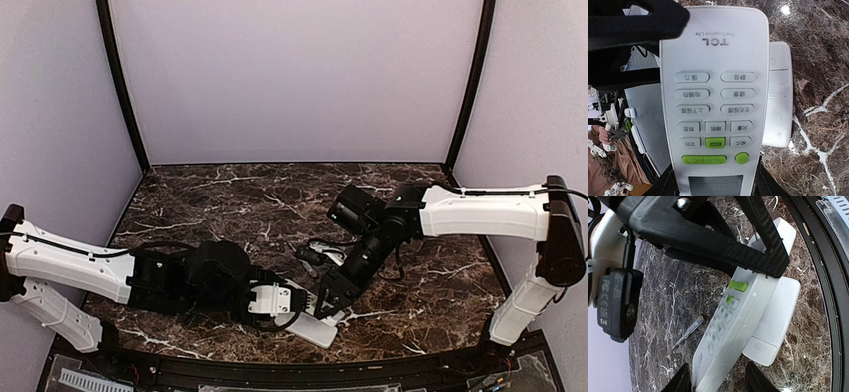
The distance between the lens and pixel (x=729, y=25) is 2in.
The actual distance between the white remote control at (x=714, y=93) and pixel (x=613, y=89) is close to 3in.
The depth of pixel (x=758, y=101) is 3in.
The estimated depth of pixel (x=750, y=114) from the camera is 3in.
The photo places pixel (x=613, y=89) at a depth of 4in.
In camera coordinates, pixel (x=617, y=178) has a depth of 25in.
